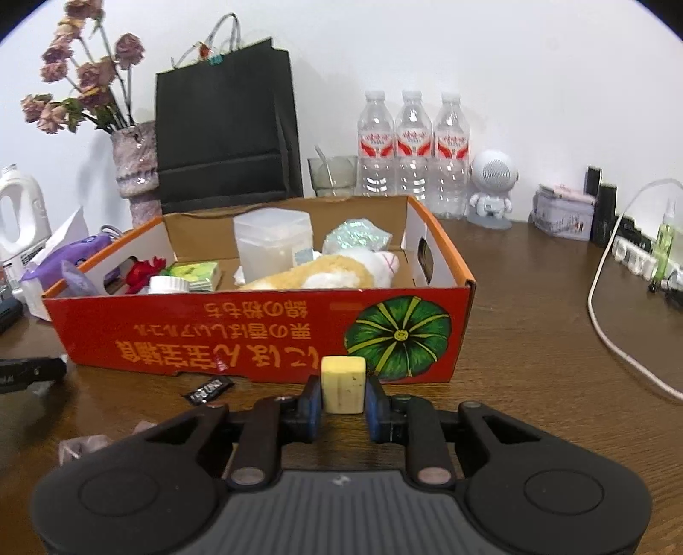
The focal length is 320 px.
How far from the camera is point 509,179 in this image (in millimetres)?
440

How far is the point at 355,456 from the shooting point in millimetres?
152

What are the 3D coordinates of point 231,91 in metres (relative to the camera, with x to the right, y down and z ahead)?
(-0.182, -0.350, 0.404)

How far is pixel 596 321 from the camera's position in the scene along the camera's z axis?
0.232m

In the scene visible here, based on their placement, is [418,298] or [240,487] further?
[418,298]

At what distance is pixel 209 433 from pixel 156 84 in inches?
24.63

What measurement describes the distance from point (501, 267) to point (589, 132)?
0.413m

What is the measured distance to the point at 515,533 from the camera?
3.6 cm

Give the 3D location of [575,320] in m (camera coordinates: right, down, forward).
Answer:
(0.220, 0.013, 0.243)

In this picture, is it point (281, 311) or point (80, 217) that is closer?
point (281, 311)

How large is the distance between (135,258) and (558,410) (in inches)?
16.91

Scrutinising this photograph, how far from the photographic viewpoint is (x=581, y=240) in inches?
17.60

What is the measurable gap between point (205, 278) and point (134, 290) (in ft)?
0.262

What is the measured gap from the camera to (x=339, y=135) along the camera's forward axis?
52.0 cm

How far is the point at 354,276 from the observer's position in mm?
185

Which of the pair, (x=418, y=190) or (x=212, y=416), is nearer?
(x=212, y=416)

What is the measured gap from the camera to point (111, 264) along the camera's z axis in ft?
0.893

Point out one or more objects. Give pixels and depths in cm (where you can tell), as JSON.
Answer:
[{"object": "white cable", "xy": [596, 325]}, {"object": "clear tub", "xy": [273, 243]}, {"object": "black sachet", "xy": [208, 391], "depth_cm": 18.5}, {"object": "crumpled wrapper", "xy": [81, 446]}, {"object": "plush toy", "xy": [325, 271], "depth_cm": 18.2}, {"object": "pale yellow block", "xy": [344, 382], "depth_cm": 12.1}]
